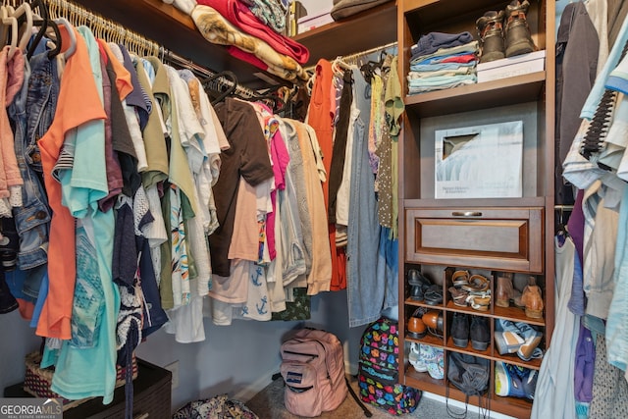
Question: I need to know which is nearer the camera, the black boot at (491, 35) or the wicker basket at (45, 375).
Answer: The wicker basket

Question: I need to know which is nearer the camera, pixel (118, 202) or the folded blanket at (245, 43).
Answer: Pixel (118, 202)

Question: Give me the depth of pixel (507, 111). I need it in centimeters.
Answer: About 158 cm

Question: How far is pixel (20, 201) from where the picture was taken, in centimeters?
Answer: About 87 cm

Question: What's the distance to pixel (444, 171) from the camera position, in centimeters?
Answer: About 163 cm

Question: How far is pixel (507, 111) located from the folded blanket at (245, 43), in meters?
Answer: About 1.18 m

